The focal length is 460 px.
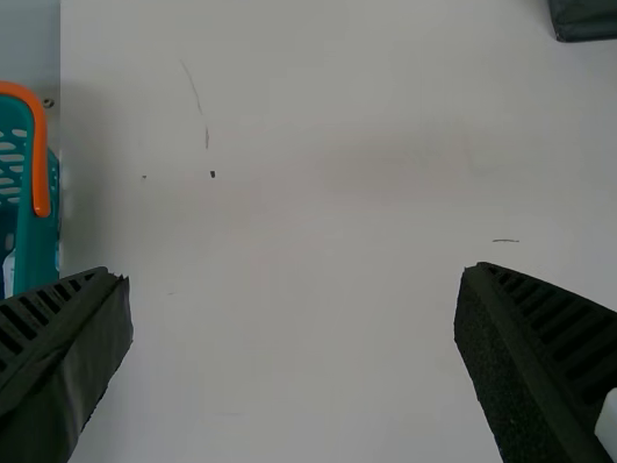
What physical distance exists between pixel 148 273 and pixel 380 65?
11.20 inches

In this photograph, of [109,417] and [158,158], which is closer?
[109,417]

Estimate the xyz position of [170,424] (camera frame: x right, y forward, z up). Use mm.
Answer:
(-101, 330, -140)

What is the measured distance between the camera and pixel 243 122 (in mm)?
411

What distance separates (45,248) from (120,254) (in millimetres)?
53

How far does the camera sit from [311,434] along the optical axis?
0.33 metres

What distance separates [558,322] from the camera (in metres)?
0.09

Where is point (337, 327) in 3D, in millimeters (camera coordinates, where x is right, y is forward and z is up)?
(23, 355, -75)

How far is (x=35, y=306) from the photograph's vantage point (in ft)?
0.32

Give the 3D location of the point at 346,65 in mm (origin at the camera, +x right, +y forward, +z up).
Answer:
(37, 434, 158)

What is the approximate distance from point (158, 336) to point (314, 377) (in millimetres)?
123

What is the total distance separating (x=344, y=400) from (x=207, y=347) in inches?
4.40

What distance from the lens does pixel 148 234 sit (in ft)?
1.23

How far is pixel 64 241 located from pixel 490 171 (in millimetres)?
368

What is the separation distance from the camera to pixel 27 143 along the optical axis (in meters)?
0.33

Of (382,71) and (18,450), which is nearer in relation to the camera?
(18,450)

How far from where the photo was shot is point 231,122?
411mm

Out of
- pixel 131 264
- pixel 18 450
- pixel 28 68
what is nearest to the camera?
pixel 18 450

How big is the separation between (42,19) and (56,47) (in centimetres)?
5.5

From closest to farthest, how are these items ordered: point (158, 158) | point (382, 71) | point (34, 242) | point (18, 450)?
point (18, 450) < point (34, 242) < point (158, 158) < point (382, 71)

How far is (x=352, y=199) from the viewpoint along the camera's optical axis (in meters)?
0.39

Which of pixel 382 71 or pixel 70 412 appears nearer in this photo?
pixel 70 412

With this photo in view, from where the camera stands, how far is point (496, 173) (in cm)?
40.2
